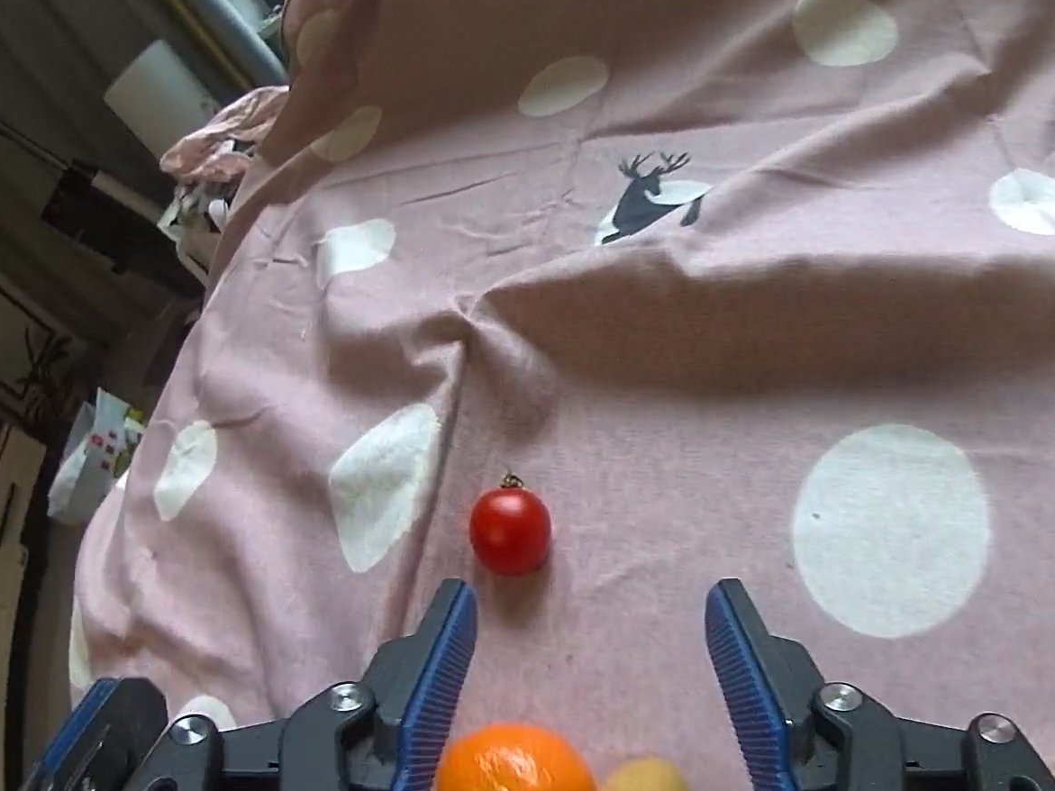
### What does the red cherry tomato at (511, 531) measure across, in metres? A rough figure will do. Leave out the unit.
0.03

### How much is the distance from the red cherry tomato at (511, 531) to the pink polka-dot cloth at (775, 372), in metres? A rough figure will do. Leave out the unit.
0.11

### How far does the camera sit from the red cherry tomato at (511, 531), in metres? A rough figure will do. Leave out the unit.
0.18

